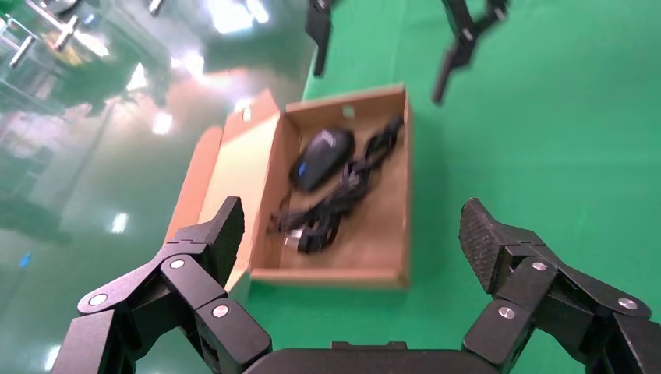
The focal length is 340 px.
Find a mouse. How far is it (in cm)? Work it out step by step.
Position in the image: (322, 156)
Edge pixels: (293, 185), (348, 130)
Size in the image = sqrt((348 - 293)**2 + (185 - 130)**2) = 78 px
Physical size ~ 10.5 cm
Depth = focal length * physical size / size in the image = 340 * 10.5 / 78 = 45.8 cm
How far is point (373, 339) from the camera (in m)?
0.355
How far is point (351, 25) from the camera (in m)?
0.577
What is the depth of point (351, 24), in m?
0.577
